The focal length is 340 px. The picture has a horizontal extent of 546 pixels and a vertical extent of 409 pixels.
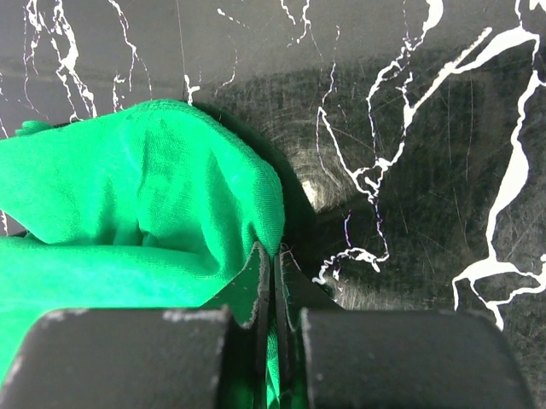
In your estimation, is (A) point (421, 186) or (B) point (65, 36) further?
(B) point (65, 36)

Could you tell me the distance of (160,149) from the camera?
6.15 inches

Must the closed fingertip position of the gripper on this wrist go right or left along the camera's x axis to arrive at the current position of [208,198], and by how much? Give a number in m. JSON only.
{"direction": "left", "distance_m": 0.029}

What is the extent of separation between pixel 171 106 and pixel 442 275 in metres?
0.13

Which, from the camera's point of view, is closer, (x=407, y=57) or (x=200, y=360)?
(x=200, y=360)

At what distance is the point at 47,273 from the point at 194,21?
15.5cm

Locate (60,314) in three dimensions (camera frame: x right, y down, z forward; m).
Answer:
(-0.022, 0.011, 0.034)

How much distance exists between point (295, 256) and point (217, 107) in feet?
0.25

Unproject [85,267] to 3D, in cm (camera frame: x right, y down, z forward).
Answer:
(-10.0, 3.1, 17.3)

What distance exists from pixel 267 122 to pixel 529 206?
0.10 meters

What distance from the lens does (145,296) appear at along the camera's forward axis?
0.540 feet

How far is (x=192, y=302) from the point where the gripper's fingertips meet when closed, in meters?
0.04

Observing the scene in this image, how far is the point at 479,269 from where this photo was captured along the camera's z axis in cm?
12.0

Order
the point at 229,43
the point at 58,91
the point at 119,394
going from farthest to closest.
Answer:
the point at 58,91
the point at 229,43
the point at 119,394

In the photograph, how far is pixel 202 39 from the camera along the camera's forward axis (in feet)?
0.47

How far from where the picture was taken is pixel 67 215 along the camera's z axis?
0.18m

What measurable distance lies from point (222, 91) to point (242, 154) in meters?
0.03

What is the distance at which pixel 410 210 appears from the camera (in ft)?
0.41

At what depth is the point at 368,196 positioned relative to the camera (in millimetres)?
131

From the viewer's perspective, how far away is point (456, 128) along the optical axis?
11.2cm

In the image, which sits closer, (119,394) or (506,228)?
(119,394)

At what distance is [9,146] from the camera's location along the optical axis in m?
0.18

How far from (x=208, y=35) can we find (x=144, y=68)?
0.04m

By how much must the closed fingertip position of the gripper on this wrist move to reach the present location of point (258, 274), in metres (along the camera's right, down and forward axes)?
(-0.004, 0.001, -0.045)

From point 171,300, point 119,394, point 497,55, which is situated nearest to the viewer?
point 119,394

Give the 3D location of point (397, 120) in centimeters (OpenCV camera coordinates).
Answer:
(4.3, -3.1, 11.9)

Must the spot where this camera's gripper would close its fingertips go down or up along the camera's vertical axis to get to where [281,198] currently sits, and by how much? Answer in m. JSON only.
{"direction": "up", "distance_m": 0.024}
